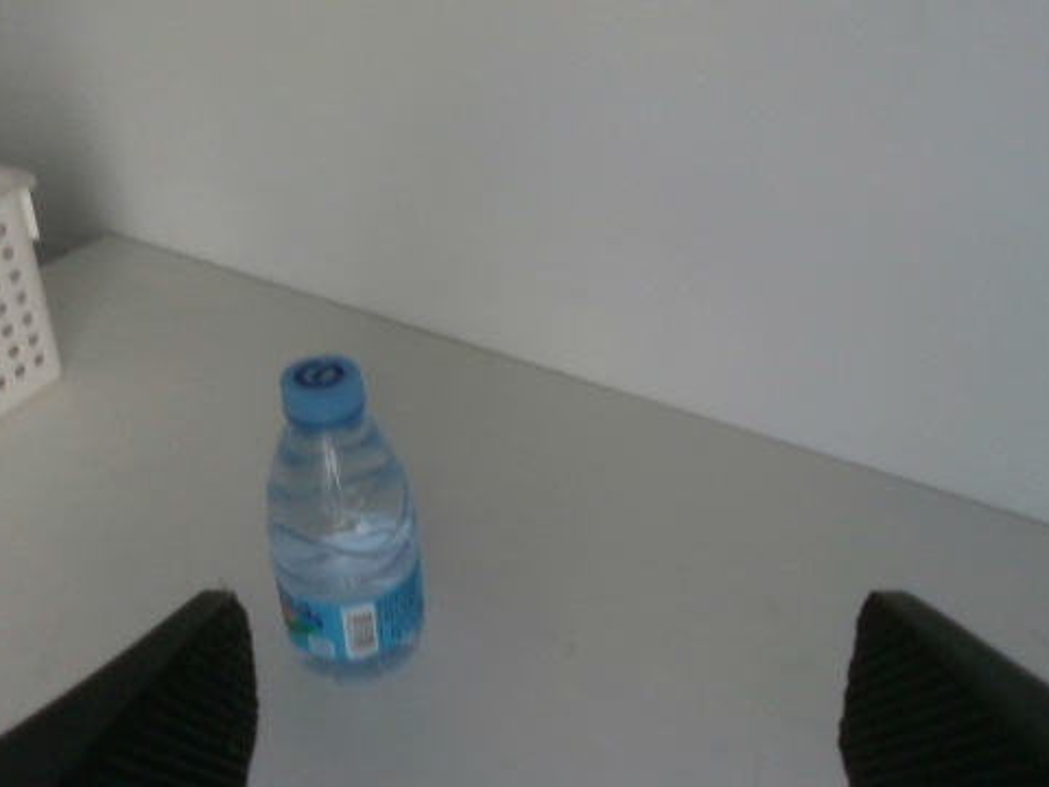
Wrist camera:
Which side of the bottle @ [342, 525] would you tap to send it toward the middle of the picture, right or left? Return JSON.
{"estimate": "left"}
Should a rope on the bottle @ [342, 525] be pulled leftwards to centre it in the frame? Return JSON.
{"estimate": "no"}
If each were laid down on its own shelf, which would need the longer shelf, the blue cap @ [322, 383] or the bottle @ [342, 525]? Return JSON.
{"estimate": "the bottle"}
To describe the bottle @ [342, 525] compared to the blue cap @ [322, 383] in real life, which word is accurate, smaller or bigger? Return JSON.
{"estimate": "bigger"}
